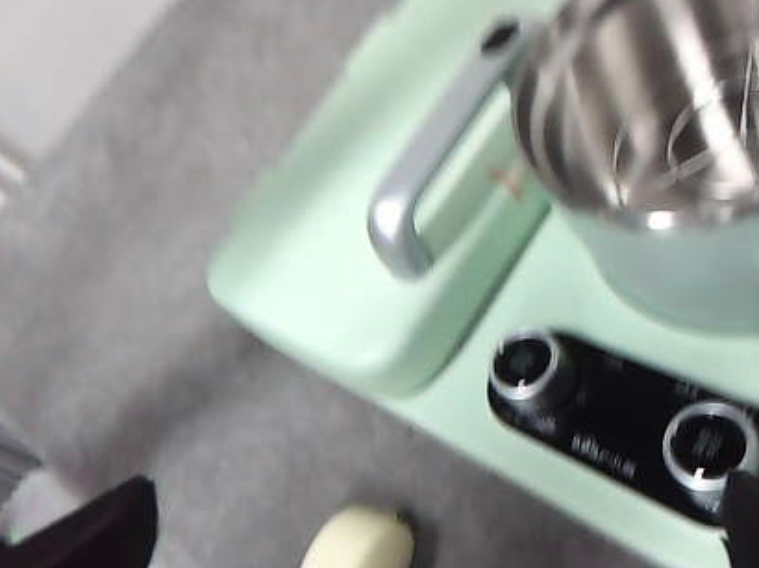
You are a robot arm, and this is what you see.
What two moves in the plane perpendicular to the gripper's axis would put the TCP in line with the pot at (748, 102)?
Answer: It's 5 inches right and 1 inch up.
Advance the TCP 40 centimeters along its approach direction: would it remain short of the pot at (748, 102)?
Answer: Nope
